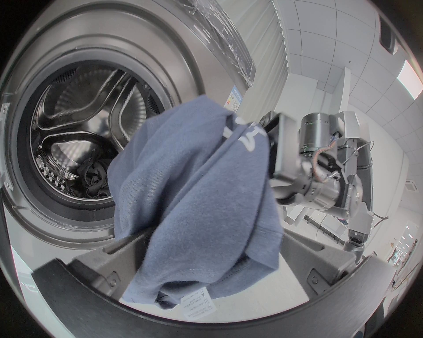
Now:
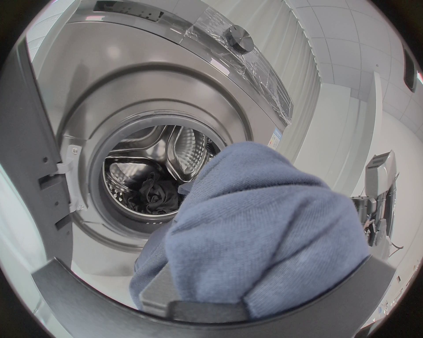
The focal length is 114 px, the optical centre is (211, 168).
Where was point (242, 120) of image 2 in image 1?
[188, 64]
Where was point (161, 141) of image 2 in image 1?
[107, 112]
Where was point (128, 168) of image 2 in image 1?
[70, 148]
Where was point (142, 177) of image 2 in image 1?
[85, 159]
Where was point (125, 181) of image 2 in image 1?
[69, 165]
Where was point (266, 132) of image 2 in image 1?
[221, 87]
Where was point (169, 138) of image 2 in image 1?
[114, 105]
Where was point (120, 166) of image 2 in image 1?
[61, 145]
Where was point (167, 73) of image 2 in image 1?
out of view
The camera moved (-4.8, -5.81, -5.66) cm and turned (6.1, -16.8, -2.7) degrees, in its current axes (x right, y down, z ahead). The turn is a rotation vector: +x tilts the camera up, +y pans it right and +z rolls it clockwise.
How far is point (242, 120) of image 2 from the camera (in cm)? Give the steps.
Same point in image 1: (188, 64)
Lens distortion: too large to triangulate
Estimated depth ~ 22.8 cm
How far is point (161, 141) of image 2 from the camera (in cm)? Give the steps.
Same point in image 1: (107, 112)
Lens distortion: too large to triangulate
Estimated depth ~ 42.3 cm
